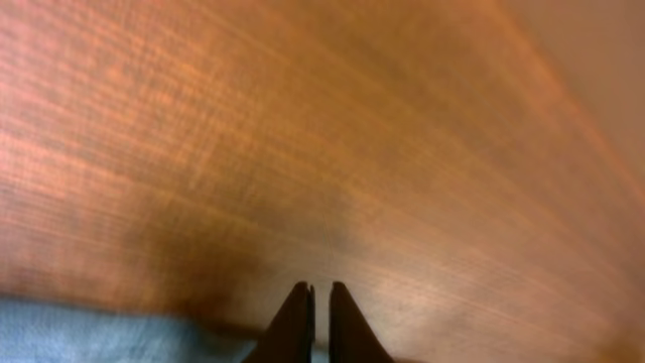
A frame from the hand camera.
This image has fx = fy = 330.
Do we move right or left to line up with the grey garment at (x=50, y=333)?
left
